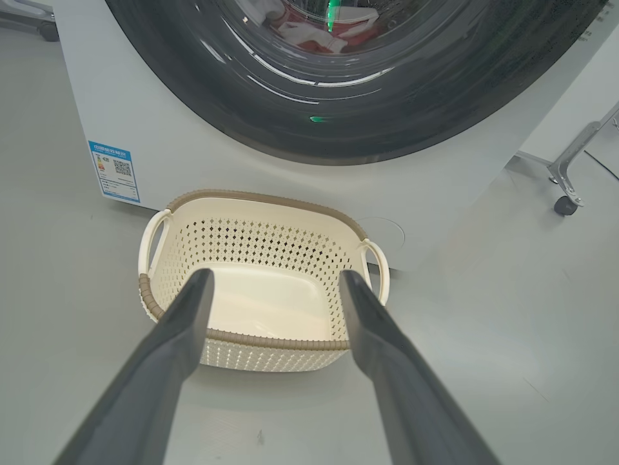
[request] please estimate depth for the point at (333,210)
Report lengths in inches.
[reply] 18.0
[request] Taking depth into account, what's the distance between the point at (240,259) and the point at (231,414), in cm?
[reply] 21.7
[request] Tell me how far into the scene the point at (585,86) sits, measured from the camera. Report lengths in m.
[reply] 0.836
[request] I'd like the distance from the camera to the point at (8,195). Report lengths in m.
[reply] 0.479
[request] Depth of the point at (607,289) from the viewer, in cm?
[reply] 77.3
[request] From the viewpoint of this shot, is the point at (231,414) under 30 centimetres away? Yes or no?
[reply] no
